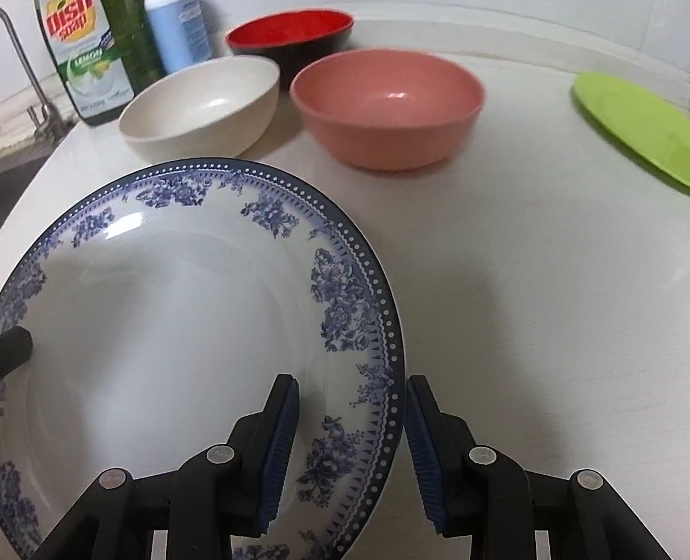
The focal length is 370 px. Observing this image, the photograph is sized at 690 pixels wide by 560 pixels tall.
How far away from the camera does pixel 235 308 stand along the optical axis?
0.480 feet

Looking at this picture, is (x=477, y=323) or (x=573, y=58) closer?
(x=477, y=323)

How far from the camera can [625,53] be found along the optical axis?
289mm

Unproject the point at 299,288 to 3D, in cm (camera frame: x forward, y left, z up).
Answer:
(13.6, 1.7, -0.3)

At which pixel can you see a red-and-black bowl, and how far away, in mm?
[291, 31], 291 mm

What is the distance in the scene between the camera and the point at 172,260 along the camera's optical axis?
159 millimetres

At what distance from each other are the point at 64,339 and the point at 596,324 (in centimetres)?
25.7

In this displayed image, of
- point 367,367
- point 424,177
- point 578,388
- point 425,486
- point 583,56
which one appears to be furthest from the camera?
point 583,56

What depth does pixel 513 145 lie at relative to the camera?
0.766 feet

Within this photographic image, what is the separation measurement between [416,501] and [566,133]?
0.28 meters

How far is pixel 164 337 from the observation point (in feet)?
0.48

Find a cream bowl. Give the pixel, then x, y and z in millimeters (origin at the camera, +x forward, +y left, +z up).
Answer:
(206, 106), at (252, 107, 134)

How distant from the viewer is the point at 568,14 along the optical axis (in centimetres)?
27.5

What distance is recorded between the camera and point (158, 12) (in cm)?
24.7

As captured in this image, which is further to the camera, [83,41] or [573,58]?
[573,58]

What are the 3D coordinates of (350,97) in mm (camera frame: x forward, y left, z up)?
(234, -3, 126)

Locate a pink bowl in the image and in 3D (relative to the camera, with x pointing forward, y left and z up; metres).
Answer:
(387, 106), at (0.237, -0.029, 0.120)

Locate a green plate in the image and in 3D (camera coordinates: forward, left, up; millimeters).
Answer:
(652, 142), at (243, -289, 131)

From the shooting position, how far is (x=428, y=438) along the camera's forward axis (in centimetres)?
8.1

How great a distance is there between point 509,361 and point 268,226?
117mm

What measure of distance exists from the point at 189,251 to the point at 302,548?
0.13 metres
